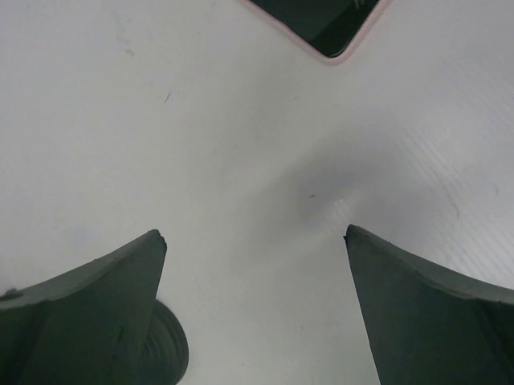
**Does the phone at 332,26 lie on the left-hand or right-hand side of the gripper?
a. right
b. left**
a.

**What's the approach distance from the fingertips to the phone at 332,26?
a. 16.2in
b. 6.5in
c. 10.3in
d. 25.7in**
b.

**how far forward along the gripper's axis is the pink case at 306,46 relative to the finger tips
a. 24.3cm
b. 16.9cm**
b.

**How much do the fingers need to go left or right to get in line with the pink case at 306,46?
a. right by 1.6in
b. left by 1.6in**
a.

